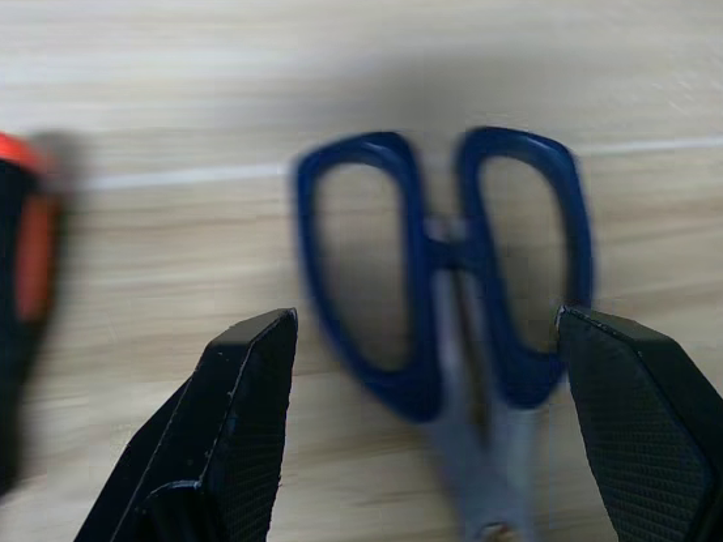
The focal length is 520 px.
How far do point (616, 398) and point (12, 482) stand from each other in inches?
5.34

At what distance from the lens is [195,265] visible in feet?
0.49

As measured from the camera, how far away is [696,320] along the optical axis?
153 mm

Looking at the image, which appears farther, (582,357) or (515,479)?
(515,479)

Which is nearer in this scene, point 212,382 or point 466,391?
point 212,382

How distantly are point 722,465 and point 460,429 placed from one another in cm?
7.4

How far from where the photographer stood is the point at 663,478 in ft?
0.21

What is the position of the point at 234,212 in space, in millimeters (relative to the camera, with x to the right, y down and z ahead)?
(-38, -17, 155)

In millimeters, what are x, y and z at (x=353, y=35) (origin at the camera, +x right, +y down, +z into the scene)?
(-3, -82, 180)

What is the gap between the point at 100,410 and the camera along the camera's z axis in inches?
5.30

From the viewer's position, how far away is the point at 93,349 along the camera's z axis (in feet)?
0.46

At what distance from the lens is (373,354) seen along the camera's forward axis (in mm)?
137

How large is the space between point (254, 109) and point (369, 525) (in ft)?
0.42

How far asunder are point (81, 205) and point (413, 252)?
0.10 metres

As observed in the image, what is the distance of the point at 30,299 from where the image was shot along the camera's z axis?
13.2cm

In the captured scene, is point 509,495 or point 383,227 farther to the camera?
point 383,227

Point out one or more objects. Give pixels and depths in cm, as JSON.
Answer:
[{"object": "handles", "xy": [439, 272], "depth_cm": 14.4}]

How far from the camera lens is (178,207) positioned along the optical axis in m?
0.15
